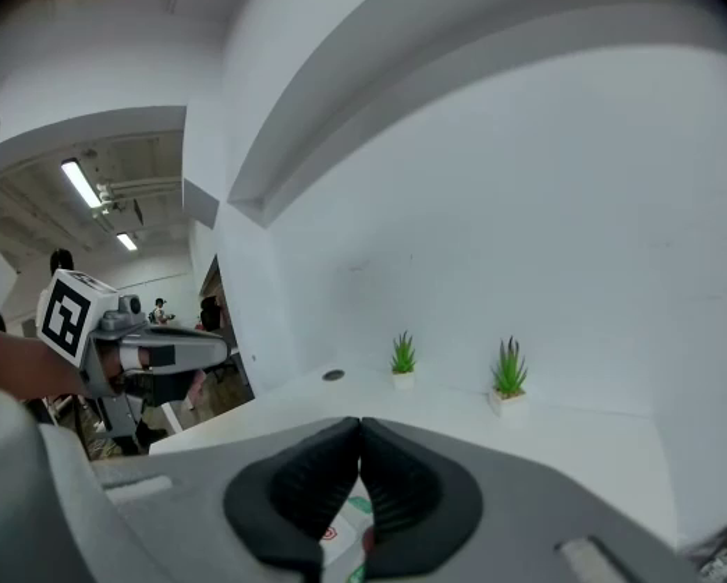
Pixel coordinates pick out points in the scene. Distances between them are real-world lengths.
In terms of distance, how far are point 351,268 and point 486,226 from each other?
1.141ft

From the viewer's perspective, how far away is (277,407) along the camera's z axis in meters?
0.44

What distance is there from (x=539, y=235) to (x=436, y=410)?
1.142 feet

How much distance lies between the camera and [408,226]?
42.5cm

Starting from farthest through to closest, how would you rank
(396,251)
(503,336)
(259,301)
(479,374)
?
(259,301) > (396,251) > (479,374) > (503,336)

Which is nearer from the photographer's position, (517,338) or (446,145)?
(517,338)

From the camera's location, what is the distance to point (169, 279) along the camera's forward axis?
4060mm

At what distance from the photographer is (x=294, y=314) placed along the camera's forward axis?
0.88 metres

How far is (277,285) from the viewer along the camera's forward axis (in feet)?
3.13

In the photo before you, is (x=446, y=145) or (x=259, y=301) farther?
(x=259, y=301)

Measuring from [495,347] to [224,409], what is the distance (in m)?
2.37

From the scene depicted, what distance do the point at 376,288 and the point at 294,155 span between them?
0.56 metres

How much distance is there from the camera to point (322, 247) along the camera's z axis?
0.65 m

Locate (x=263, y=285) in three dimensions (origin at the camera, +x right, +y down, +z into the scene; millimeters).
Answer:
(-466, -36, 934)

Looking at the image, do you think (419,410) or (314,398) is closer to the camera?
(419,410)

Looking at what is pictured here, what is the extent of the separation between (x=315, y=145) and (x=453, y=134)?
1.426 feet

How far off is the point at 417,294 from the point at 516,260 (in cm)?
20.3

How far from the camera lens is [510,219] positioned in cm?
28.9

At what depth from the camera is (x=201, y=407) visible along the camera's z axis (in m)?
1.74

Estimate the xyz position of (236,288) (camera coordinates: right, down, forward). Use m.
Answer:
(-0.568, -0.025, 0.857)

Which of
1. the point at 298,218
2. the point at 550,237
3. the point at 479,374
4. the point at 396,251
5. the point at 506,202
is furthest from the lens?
the point at 298,218

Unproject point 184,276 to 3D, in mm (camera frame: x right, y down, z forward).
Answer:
(-4443, -472, 4323)

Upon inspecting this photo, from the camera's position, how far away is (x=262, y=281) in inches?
36.69
